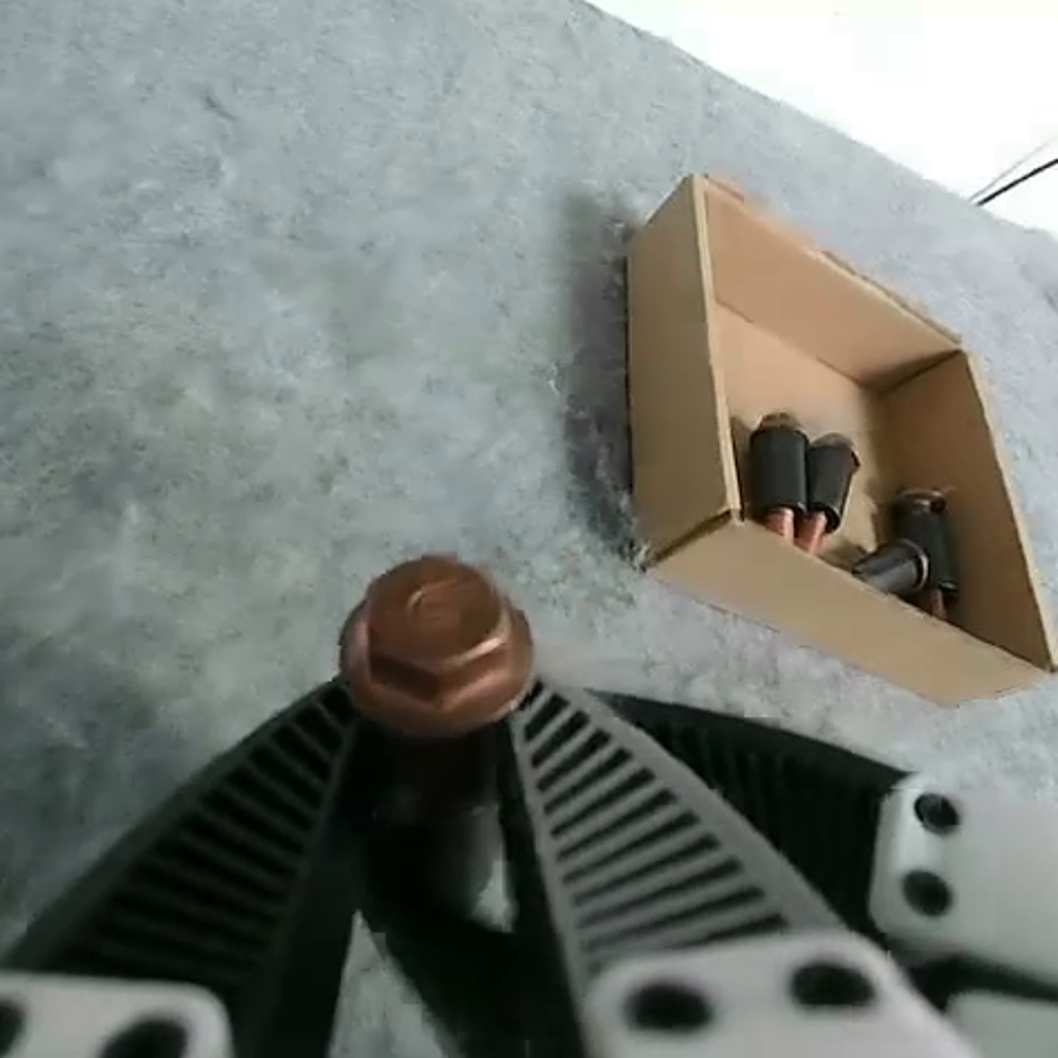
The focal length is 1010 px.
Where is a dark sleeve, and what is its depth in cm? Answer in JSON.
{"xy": [433, 819], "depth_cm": 12.3}
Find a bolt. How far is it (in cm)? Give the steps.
Pixel: (433, 646)
Edges: (368, 586), (499, 718)
Apparent size = sqrt((499 - 368)^2 + (718 - 586)^2) = 186 px
Physical size ≈ 2.2 cm
Distance = focal length * physical size / apparent size = 1010 * 2.2 / 186 = 11.9 cm
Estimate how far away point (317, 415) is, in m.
0.243
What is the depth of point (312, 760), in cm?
10.8
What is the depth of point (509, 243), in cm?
31.0
